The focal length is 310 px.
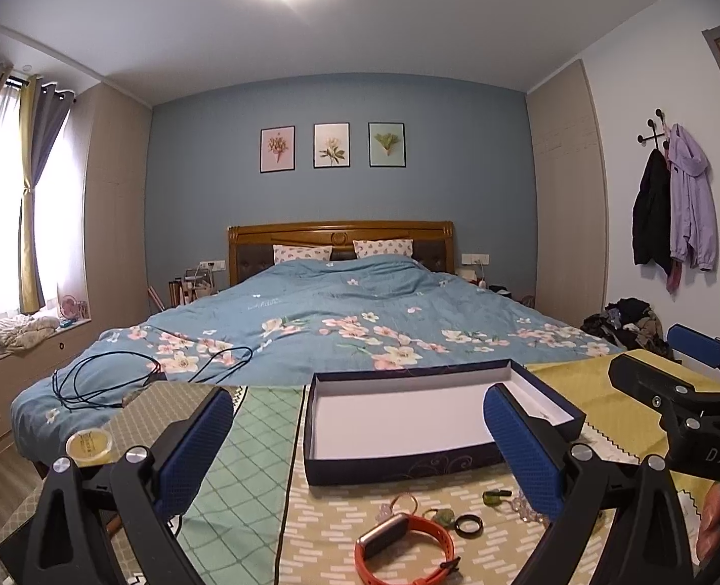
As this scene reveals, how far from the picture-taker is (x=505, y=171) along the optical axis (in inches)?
95.28

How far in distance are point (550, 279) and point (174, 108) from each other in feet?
12.568

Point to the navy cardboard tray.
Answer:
(405, 467)

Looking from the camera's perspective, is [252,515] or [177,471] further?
[252,515]

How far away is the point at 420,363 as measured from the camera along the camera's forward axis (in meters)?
0.679

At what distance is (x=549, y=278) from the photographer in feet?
7.684

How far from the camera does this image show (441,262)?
7.916 ft

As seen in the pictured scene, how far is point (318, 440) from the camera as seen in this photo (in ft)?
1.005

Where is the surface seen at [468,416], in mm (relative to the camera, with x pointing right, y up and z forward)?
(132, -150, 341)

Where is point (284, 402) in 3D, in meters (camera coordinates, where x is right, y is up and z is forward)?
(-0.100, -0.145, 0.388)

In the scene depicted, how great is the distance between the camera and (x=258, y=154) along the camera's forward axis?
235.2 centimetres

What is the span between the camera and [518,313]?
1188 mm

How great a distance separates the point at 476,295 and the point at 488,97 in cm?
207.7

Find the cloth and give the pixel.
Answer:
(324,546)

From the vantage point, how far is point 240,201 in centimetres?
241.0

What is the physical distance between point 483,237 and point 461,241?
0.692 feet

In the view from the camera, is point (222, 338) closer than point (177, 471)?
No

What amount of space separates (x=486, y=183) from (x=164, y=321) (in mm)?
2553

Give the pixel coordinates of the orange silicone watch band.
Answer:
(407, 556)

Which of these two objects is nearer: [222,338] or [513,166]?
[222,338]
